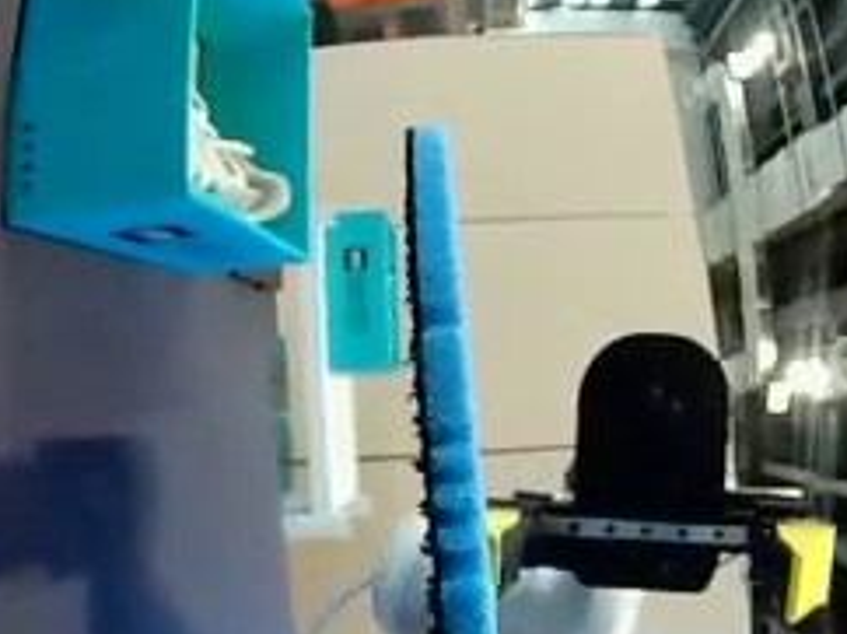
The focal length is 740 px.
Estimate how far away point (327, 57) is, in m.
2.651
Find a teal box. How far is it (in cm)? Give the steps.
Pixel: (365, 292)
Edge pixels: (365, 211), (365, 373)
Apparent size = 373 - 211 = 162 px
Physical size ≈ 40.6 cm
Depth = focal length × physical size / apparent size = 740 × 40.6 / 162 = 185.5 cm
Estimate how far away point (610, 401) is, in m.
0.319
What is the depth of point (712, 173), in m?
7.783
